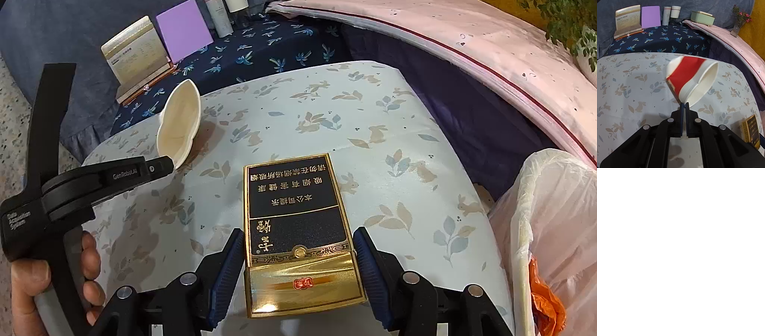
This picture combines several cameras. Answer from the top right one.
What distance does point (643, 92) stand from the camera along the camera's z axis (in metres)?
0.151

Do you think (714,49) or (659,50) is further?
(714,49)

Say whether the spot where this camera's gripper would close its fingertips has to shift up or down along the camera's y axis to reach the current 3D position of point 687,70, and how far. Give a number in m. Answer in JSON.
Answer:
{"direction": "up", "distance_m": 0.057}

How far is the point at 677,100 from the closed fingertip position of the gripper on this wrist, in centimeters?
2.5

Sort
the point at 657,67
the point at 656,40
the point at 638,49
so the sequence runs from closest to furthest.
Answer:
1. the point at 657,67
2. the point at 638,49
3. the point at 656,40

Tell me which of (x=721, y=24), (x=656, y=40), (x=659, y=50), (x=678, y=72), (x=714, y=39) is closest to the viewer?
(x=678, y=72)

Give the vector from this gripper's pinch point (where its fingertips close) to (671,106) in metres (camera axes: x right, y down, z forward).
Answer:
(-0.024, 0.007, 0.013)

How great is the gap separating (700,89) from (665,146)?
4.37 inches

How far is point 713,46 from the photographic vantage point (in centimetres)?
55.5

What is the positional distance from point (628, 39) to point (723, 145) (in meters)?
0.556

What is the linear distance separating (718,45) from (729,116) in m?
0.568

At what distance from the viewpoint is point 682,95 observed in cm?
11.9

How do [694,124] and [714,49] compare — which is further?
[714,49]

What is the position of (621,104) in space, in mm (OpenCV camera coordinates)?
(-123, 42, 125)

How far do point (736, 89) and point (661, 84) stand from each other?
0.692 ft

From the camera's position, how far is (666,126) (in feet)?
0.226

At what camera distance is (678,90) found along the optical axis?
12.6 cm

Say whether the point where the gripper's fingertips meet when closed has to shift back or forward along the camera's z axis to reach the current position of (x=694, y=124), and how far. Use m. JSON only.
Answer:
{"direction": "back", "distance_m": 0.055}

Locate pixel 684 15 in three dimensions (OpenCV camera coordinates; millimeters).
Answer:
(28, -649, 549)

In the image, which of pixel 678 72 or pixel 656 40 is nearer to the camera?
pixel 678 72

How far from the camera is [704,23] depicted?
0.524 m

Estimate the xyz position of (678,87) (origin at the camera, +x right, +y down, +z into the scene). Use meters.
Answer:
(-0.005, 0.005, 0.130)

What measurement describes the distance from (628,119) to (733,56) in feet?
2.046

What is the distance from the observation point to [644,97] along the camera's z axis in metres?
0.145

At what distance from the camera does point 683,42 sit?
435 mm

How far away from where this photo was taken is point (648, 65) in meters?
0.197

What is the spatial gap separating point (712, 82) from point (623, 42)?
48.7cm
